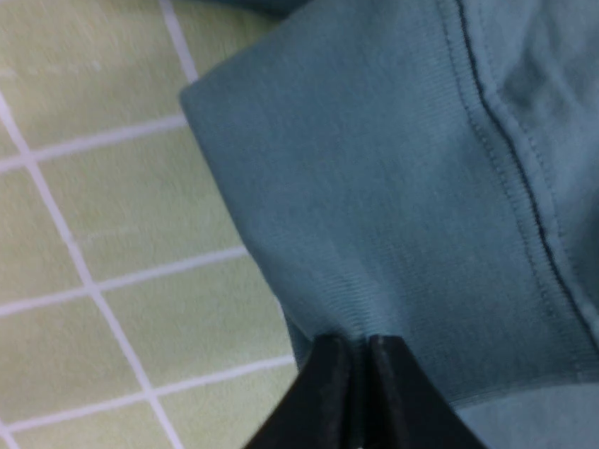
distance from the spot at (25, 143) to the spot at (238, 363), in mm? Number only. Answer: 85
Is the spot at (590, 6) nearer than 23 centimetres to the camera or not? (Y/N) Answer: Y
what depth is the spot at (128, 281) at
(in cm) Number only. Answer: 18.5
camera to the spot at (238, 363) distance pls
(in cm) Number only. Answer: 19.5
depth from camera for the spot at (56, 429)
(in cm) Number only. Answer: 20.6
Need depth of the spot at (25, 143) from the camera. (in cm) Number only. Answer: 17.0
